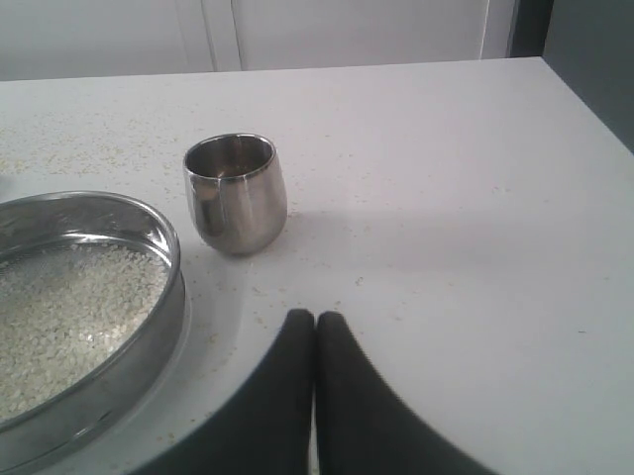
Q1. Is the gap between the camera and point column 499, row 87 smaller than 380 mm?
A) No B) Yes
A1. A

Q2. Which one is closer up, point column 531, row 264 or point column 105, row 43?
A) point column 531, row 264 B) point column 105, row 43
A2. A

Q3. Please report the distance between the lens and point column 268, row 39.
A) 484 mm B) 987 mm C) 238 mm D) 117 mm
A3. B

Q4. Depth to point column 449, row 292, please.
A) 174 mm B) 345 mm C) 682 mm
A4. B

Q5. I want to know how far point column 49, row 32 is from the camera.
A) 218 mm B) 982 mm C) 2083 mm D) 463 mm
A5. B

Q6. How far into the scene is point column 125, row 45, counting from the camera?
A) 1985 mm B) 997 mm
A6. B

